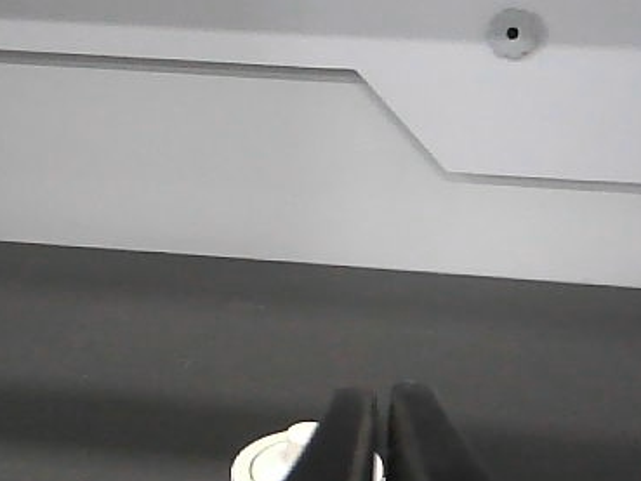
Find the depth of the white panelled wall seen at (263, 179). Use cm. Format: JSON
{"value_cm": 100.9}
Find the depth of the point at (13, 309). Use cm. Format: JSON
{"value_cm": 88.0}
Find the depth of the point at (377, 32). Use cm. Format: JSON
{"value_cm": 91.4}
Find the depth of the point at (323, 44). Use cm. Format: JSON
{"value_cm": 92.8}
